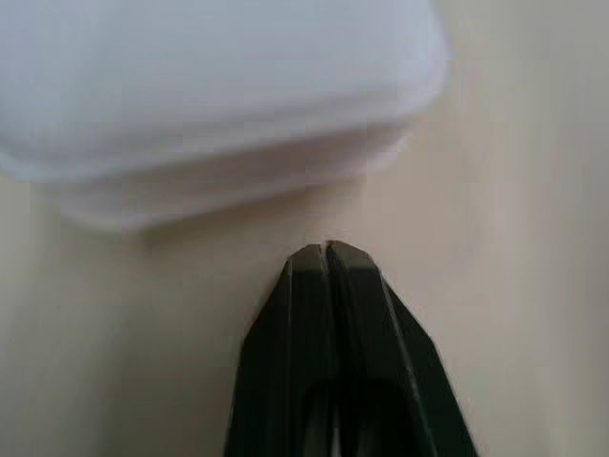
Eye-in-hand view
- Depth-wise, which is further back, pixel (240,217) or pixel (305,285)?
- Pixel (240,217).
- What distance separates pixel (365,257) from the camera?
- 7.9 centimeters.
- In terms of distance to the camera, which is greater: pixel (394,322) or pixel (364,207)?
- Pixel (364,207).
